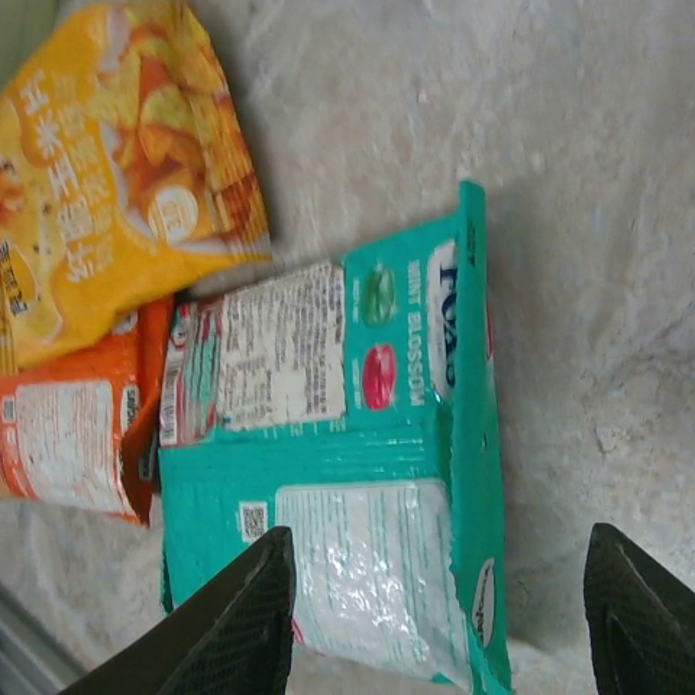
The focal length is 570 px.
### Is this statement false or true: the yellow packet at (120, 188) is not to the right of the teal packet at (346, 477)?
true

### To centre the yellow packet at (120, 188) in the next shot, should the wrist yaw right or left?
left

### If a banner gradually covered the image from the top down, which of the teal packet at (346, 477) or the yellow packet at (120, 188) would be hidden first?
the yellow packet

